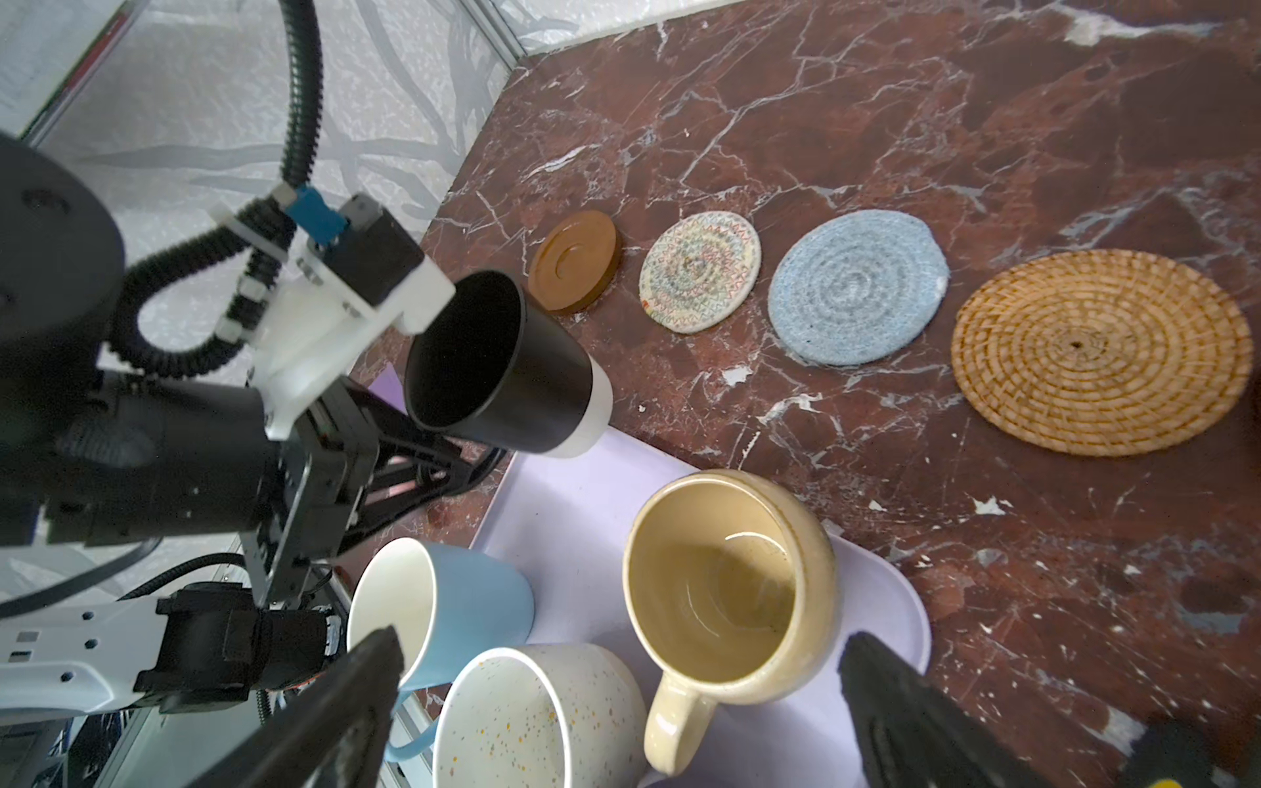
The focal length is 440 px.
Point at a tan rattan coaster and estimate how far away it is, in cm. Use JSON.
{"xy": [1102, 352], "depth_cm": 22.0}
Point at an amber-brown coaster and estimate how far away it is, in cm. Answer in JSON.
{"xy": [575, 261], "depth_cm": 45.1}
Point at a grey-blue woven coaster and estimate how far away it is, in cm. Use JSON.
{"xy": [859, 286], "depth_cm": 29.3}
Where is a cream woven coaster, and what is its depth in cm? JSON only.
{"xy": [700, 271], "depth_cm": 36.6}
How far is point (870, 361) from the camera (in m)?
0.280
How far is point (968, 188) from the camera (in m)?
0.284
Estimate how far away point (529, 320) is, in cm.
22.1
